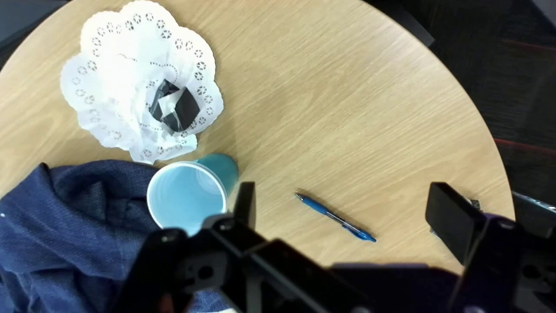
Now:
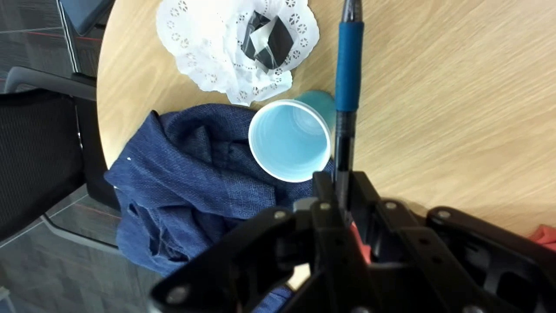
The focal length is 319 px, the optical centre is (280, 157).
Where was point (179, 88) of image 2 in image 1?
[77, 142]
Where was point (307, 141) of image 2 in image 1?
[207, 200]
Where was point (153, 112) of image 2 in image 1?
[42, 165]
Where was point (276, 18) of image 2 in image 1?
[184, 88]
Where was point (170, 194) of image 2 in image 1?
[50, 256]
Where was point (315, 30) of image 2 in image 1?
[220, 102]
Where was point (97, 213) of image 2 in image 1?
out of view
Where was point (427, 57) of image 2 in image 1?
[311, 133]
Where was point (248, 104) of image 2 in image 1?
[152, 162]
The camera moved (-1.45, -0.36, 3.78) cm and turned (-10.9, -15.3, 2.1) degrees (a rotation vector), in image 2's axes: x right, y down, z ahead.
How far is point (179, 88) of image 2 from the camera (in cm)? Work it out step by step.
Match in image 1: (77, 142)
Lens distortion: small
With the camera's turn undone = (77, 142) rotated by (10.9, 15.3, -2.1) degrees = (177, 90)
Disparity in x = 177 − 179 = -2 px, too small to triangulate
Depth by eye ≈ 56.0 cm
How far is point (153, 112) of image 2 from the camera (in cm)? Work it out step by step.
Match in image 1: (42, 165)
Lens distortion: small
With the camera's turn undone = (42, 165) rotated by (10.9, 15.3, -2.1) degrees = (153, 113)
Disparity in y = 113 − 112 = 1 px, too small to triangulate
Depth by eye ≈ 56.3 cm
